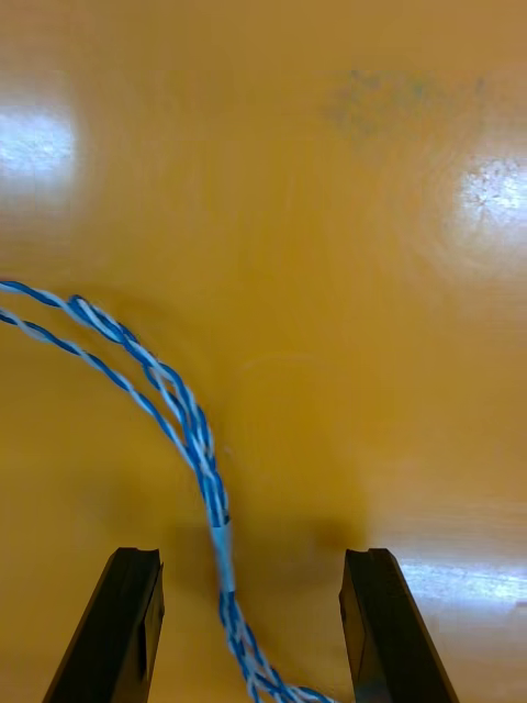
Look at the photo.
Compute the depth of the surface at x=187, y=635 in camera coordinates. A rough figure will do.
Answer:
12 cm.
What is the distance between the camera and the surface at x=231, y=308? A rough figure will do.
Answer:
10 cm.
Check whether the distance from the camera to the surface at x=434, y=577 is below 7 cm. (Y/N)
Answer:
N.
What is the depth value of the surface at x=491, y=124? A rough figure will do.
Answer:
9 cm.
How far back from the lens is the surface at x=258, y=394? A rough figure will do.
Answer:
10 cm.
